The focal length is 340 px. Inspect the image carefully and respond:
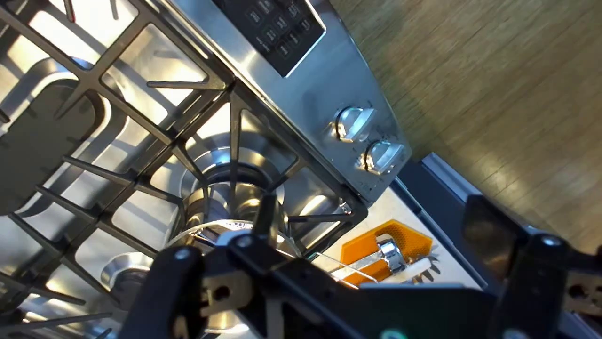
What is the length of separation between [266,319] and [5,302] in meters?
0.611

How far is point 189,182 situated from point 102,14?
0.219 m

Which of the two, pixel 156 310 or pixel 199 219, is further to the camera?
pixel 199 219

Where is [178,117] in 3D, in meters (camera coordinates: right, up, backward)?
(-0.158, 0.068, -0.438)

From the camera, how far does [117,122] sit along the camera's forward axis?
1.467 ft

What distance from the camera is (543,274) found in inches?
3.65

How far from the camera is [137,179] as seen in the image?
454mm

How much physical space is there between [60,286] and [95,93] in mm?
329

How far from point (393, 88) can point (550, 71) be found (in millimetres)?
725

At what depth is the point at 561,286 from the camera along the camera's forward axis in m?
0.089

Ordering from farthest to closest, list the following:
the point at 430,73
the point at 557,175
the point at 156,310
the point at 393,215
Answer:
1. the point at 557,175
2. the point at 430,73
3. the point at 393,215
4. the point at 156,310

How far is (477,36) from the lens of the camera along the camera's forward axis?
4.695 feet

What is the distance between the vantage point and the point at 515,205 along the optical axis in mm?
1869

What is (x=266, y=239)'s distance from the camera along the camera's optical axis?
4.98 inches

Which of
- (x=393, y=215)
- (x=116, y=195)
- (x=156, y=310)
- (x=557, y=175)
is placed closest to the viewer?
(x=156, y=310)

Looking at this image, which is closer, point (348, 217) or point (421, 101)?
point (348, 217)

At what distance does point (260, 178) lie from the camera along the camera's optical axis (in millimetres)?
477

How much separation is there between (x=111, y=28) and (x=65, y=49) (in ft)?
0.193

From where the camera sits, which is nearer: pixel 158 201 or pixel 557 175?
pixel 158 201

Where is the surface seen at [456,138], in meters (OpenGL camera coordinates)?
(0.729, 0.153, -1.635)

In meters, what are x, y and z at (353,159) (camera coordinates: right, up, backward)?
(0.071, 0.016, -0.488)

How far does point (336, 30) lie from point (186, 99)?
0.207m

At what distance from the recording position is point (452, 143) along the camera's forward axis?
1.642 metres
